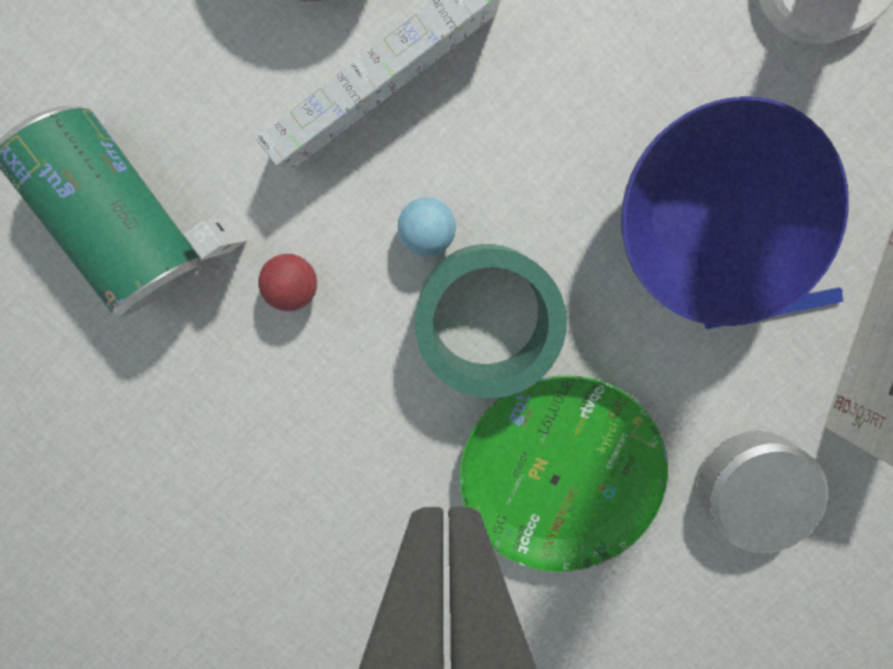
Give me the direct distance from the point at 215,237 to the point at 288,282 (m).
0.053
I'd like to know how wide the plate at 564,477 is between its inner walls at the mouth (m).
0.150
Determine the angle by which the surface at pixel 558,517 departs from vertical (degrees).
90
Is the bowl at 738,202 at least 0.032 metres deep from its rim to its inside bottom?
yes
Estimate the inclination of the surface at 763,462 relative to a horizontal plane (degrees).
1
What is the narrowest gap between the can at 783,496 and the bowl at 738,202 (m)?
0.104
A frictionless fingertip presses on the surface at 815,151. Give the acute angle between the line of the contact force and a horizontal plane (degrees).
16
